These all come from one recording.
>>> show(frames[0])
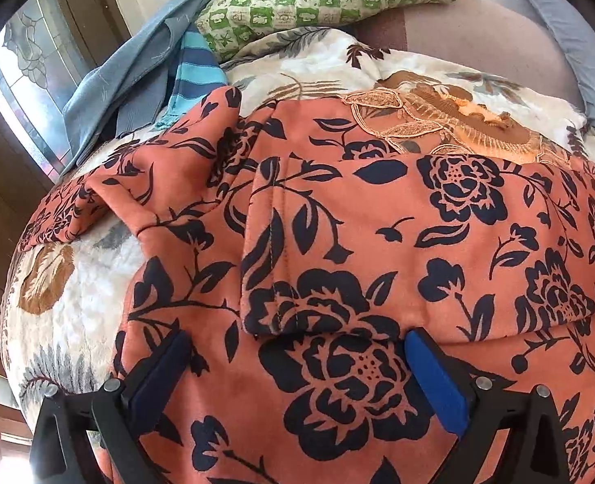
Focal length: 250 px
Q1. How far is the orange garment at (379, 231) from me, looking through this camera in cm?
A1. ~12.5 cm

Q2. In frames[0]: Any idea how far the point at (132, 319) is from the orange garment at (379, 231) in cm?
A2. ~13.0 cm

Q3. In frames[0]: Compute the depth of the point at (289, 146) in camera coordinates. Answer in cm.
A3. ~18.3 cm

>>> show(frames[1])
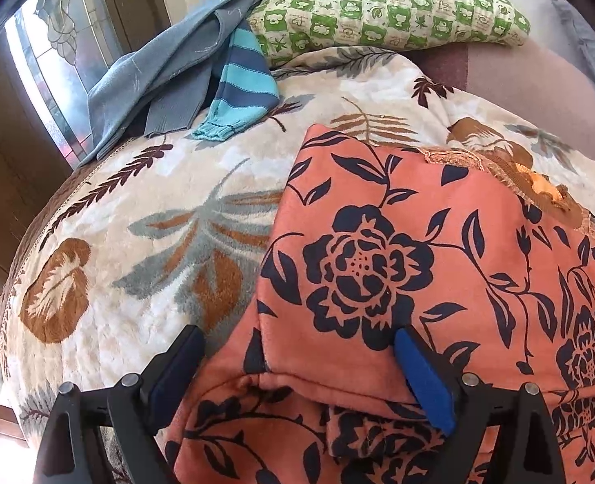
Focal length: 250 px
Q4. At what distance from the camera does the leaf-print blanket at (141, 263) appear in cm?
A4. ~15.9 cm

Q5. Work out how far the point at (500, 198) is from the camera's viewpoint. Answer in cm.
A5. ~12.7 cm

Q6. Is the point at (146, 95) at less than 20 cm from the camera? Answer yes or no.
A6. no

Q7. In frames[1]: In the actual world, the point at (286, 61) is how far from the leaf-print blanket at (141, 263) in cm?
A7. ~37.7 cm

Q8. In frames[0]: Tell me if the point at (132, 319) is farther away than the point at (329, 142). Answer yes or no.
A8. no

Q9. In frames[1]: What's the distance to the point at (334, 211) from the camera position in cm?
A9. ~13.9 cm

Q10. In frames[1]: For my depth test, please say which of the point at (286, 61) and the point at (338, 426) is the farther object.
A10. the point at (286, 61)

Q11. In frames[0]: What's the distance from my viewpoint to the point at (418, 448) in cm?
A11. ~6.5 cm

